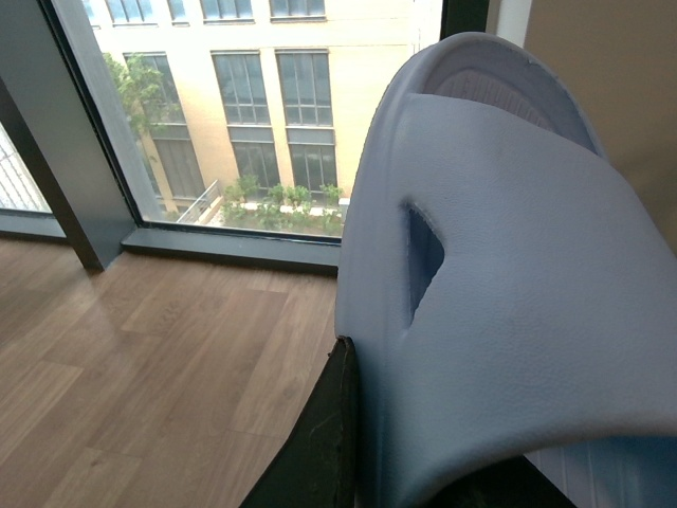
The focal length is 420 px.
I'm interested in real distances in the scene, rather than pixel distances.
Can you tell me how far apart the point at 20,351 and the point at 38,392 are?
0.494 feet

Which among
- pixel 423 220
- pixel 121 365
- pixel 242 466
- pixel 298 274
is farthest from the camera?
pixel 298 274

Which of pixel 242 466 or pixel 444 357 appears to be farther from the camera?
pixel 242 466

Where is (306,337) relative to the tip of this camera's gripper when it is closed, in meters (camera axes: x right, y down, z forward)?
(-0.078, 0.150, 0.820)

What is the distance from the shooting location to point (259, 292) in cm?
105.9

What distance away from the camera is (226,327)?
0.963 m

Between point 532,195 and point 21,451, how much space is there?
980mm

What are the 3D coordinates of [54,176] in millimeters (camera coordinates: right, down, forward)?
(-693, -201, 1022)

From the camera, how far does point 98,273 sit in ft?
3.815

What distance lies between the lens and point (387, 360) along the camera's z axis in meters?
0.078

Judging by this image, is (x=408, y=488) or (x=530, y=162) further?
(x=530, y=162)

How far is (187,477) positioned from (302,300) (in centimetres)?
45.4

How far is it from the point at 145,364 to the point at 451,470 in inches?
37.45

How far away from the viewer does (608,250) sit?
82mm

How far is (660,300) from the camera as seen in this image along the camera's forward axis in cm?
7.9

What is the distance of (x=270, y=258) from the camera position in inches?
43.98

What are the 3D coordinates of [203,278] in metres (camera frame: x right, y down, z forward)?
(-0.356, 0.054, 1.118)

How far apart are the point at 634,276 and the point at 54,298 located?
1.281m

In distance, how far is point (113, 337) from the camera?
3.158 ft

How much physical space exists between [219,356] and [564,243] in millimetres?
892

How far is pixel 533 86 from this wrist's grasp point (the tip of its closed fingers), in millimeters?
128

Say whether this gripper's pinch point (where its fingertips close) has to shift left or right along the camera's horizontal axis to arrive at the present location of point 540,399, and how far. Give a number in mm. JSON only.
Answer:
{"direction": "right", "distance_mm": 21}

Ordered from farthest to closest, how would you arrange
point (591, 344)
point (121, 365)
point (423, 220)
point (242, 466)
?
point (121, 365) > point (242, 466) > point (423, 220) > point (591, 344)

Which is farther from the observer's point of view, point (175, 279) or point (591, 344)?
point (175, 279)

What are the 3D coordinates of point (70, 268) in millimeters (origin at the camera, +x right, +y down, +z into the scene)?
(-759, 28, 1187)

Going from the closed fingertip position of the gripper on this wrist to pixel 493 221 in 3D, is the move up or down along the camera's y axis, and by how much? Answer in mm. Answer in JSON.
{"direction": "up", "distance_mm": 28}

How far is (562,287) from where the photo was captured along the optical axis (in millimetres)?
71
